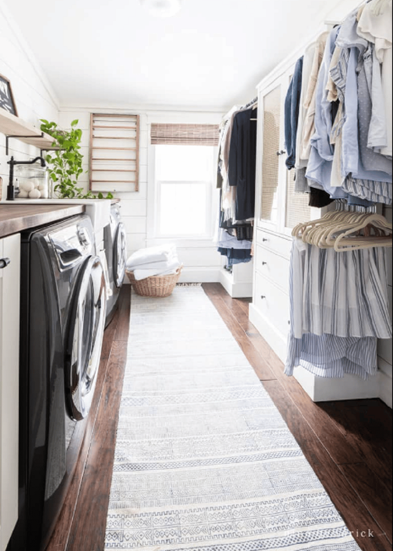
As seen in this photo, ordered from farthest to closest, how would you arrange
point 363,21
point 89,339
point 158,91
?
point 158,91, point 89,339, point 363,21

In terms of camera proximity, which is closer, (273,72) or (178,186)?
(273,72)

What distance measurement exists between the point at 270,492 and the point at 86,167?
4.15 meters

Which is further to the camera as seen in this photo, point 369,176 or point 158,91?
point 158,91

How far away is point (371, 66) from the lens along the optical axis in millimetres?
1140

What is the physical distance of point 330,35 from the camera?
5.06ft

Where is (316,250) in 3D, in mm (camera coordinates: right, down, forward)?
(504, -103, 1754)

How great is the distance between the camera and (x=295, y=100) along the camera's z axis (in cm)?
201

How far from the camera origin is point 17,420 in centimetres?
102

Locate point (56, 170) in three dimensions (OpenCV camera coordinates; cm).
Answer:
(-132, -99, 396)

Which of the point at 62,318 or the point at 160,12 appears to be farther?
the point at 160,12

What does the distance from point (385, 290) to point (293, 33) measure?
3340mm

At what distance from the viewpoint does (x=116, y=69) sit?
3.81 metres

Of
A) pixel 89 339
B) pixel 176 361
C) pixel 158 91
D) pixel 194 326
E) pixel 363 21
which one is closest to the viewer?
pixel 363 21

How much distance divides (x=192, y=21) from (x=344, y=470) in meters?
2.91

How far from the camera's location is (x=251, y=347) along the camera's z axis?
284 centimetres

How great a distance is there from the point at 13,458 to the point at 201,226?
4255 mm

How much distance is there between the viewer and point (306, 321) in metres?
1.80

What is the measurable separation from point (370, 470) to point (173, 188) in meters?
4.63

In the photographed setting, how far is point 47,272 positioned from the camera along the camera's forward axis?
1.05 meters

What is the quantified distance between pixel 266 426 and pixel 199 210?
356 centimetres

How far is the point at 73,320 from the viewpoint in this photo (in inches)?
47.8

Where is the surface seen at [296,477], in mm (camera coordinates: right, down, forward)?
(356, 718, 1488)
